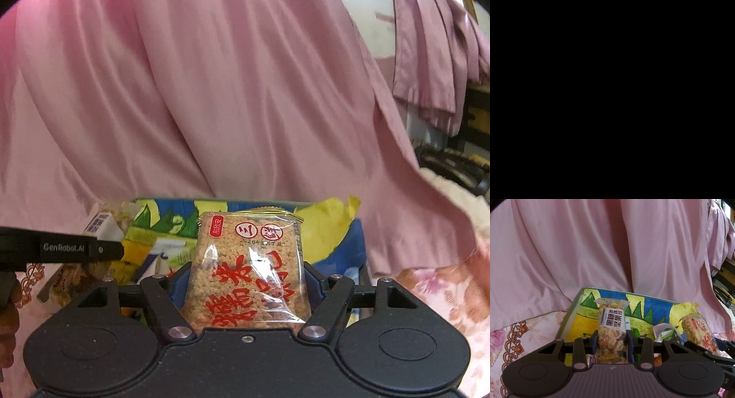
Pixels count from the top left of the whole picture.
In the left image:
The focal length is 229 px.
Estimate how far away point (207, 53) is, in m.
0.263
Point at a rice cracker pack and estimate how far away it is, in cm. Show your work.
Position in the image: (249, 272)
Edge pixels: (191, 268), (303, 270)
Apparent size = sqrt((303 - 191)**2 + (270 - 268)**2) = 112 px
Actual size ~ 6.3 cm
Distance from the camera = focal length * actual size / apparent size = 229 * 6.3 / 112 = 12.9 cm
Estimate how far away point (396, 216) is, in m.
0.262
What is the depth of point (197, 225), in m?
0.331
